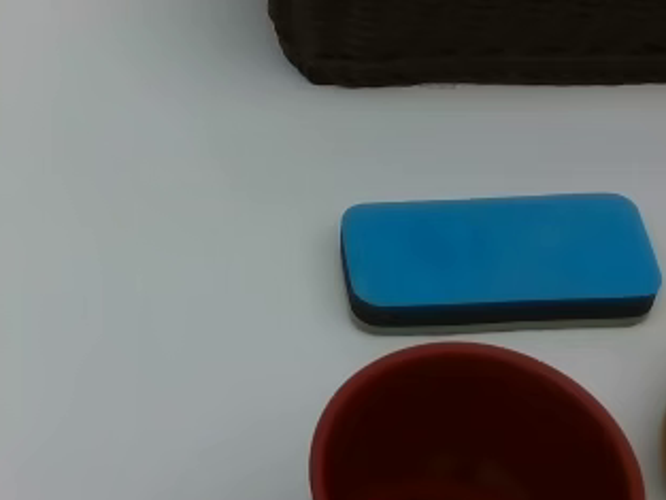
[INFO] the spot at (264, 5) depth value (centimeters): 61
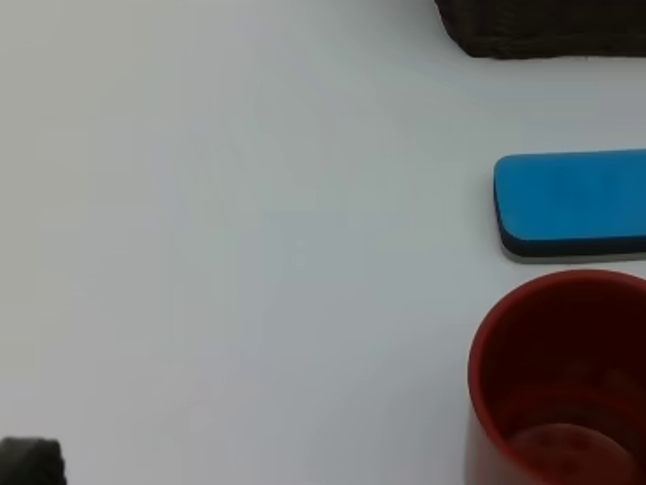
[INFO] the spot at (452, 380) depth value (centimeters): 44
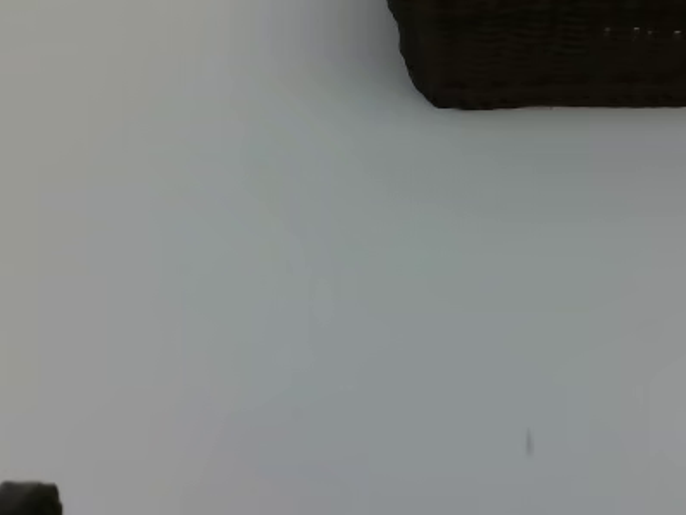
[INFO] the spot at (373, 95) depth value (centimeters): 56
